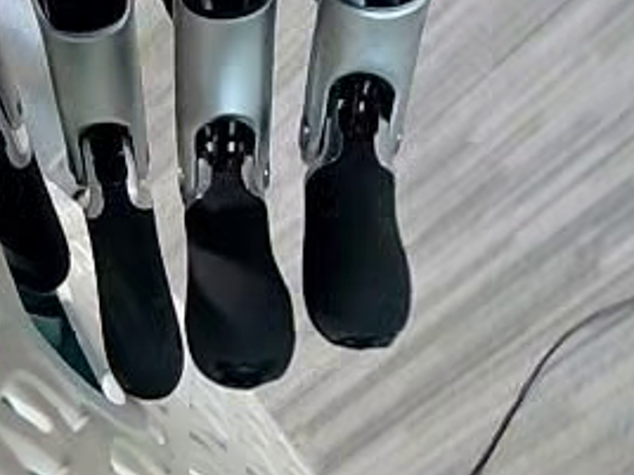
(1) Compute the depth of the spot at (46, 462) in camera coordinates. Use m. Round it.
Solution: 0.07 m
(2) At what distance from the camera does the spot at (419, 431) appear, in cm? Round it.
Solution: 91 cm
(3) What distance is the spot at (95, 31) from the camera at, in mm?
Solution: 109 mm
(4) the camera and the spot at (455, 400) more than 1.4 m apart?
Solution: No
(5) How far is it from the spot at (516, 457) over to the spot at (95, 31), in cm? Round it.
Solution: 79 cm
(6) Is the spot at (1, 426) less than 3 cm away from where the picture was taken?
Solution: No
